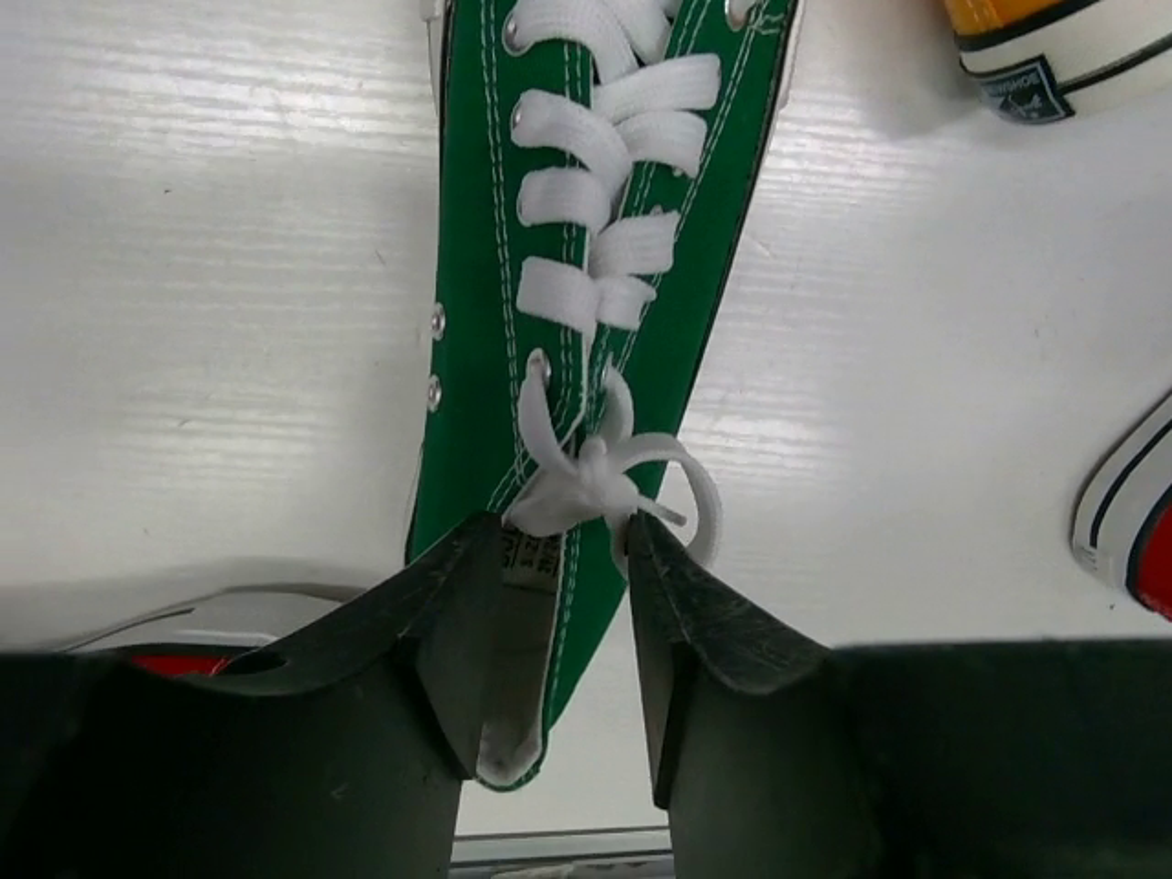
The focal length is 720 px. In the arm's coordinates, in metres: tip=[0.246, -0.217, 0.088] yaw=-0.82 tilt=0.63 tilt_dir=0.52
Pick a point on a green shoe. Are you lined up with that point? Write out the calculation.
Green shoe: at (608, 123)
Going straight down, the gripper lands at: (562, 525)
Error right in the picture ≈ 0.011 m
Error up in the picture ≈ 0.080 m
Picture right, in the arm's axes = (cos(yaw), sin(yaw)) = (cos(-0.82), sin(-0.82)) = (0.682, -0.731)
Picture up, in the arm's axes = (-sin(yaw), cos(yaw)) = (0.731, 0.682)
Move = error right × picture right + error up × picture up = 0.011 × (0.682, -0.731) + 0.080 × (0.731, 0.682) = (0.066, 0.047) m
Goal = tip + move = (0.246, -0.217) + (0.066, 0.047) = (0.312, -0.170) m
Length of the move = √(0.066² + 0.047²) = 0.081 m
Lined up (within 0.02 m)? 0.081 ≥ 0.02, so no
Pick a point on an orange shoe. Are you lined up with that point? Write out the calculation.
Orange shoe: at (1048, 59)
Going straight down, the gripper lands at: (562, 525)
Error right in the picture ≈ 0.120 m
Error up in the picture ≈ 0.099 m
Picture right, in the arm's axes = (cos(yaw), sin(yaw)) = (cos(-0.82), sin(-0.82)) = (0.682, -0.731)
Picture up, in the arm's axes = (-sin(yaw), cos(yaw)) = (0.731, 0.682)
Move = error right × picture right + error up × picture up = 0.120 × (0.682, -0.731) + 0.099 × (0.731, 0.682) = (0.154, -0.020) m
Goal = tip + move = (0.246, -0.217) + (0.154, -0.020) = (0.400, -0.237) m
Length of the move = √(0.154² + (-0.020)²) = 0.155 m
Lined up (within 0.02 m)? 0.155 ≥ 0.02, so no
